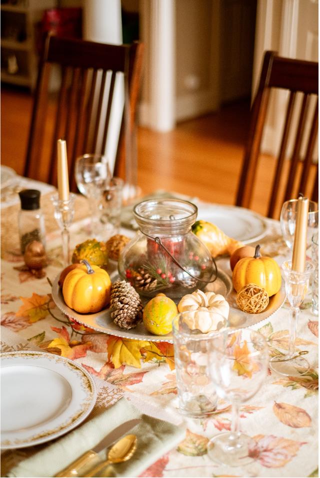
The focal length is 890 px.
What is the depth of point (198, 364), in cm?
122.9
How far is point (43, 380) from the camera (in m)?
1.31
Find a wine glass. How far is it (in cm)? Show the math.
Position in the image: (236, 387)
Opposite edges: (230, 464), (241, 329)
Apparent span = √((241 − 230)² + (464 − 329)²) = 135 px
Actual span ≈ 18.0 cm
Distance = focal length × actual span / apparent span = 890 × 18.0 / 135 = 118.7 cm
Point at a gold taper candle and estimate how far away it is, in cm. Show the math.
Position in the image: (300, 234)
Opposite edges: (297, 271), (302, 197)
Apparent span = √((302 − 297)² + (271 − 197)²) = 74 px
Actual span ≈ 11.0 cm
Distance = focal length × actual span / apparent span = 890 × 11.0 / 74 = 132.3 cm
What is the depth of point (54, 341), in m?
1.42
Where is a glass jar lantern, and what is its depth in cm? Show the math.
Position in the image: (165, 251)
Opposite edges: (161, 198), (171, 298)
Apparent span = √((171 − 161)² + (298 − 198)²) = 100 px
Actual span ≈ 16.5 cm
Distance = focal length × actual span / apparent span = 890 × 16.5 / 100 = 146.8 cm
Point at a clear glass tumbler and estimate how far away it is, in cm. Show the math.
Position in the image: (193, 367)
Opposite edges: (188, 311), (198, 417)
Apparent span = √((198 − 188)² + (417 − 311)²) = 106 px
Actual span ≈ 14.9 cm
Distance = focal length × actual span / apparent span = 890 × 14.9 / 106 = 125.1 cm
